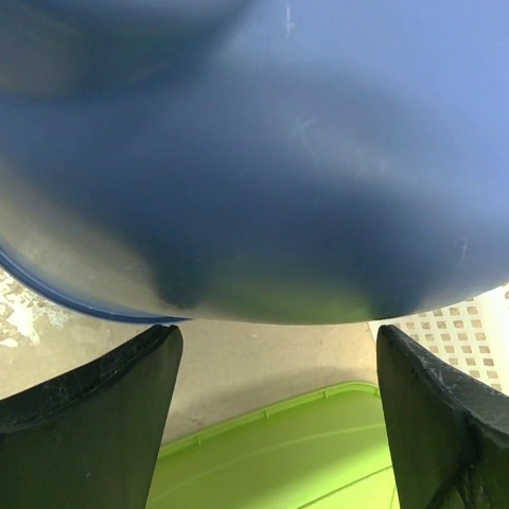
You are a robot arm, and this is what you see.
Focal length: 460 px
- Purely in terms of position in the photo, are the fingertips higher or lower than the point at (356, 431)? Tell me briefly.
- In the photo, the fingertips appear higher than the point at (356, 431).
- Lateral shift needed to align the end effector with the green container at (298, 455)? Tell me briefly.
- 0.6 cm to the right.
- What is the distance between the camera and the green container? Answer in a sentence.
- It's about 28.6 cm away.
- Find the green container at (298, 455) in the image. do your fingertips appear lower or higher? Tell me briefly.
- In the image, the fingertips appear higher than the green container at (298, 455).
